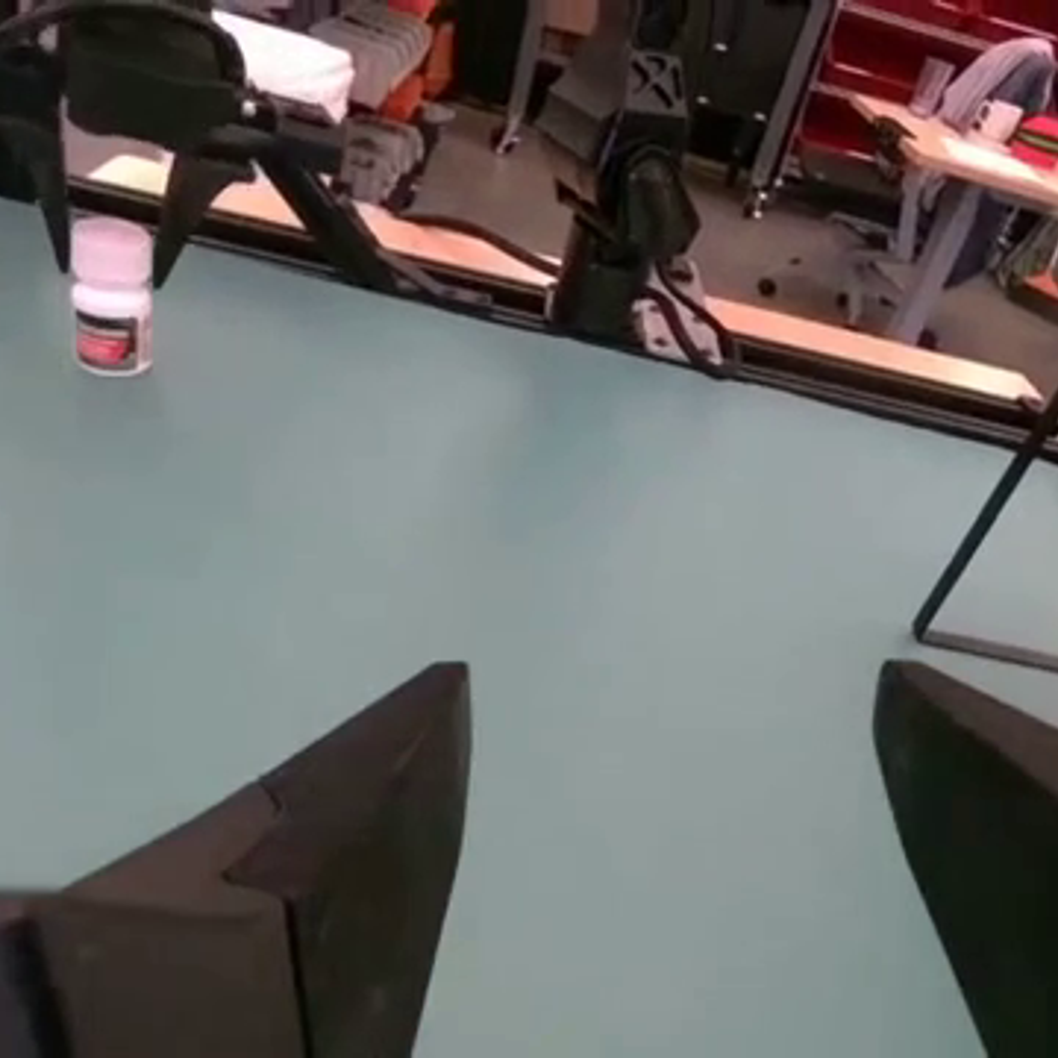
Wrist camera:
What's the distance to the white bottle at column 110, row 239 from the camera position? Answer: It's 42.4 centimeters away.
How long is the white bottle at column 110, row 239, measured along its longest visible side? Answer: Estimated 7.0 centimeters.
